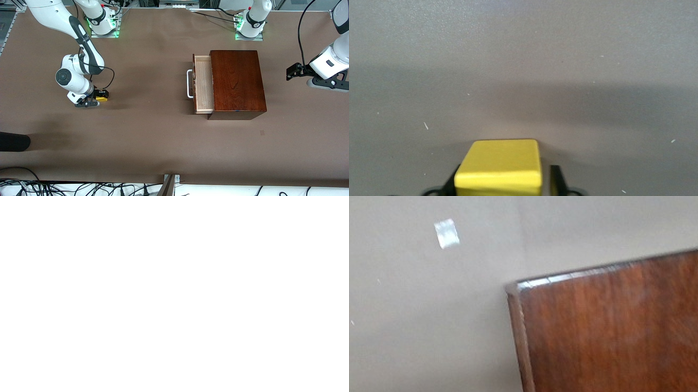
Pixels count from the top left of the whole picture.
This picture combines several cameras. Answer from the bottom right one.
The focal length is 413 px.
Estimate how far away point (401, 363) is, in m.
0.54
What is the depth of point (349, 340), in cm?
53.7
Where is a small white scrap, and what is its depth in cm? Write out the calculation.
Position in the image: (448, 233)
Edges: (443, 220), (450, 245)
Apparent span = √((450 − 443)² + (245 − 220)²) = 26 px
Real span ≈ 3.3 cm
Distance from the camera = focal length × real span / apparent span = 413 × 3.3 / 26 = 52.4 cm
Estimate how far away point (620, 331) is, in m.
0.32
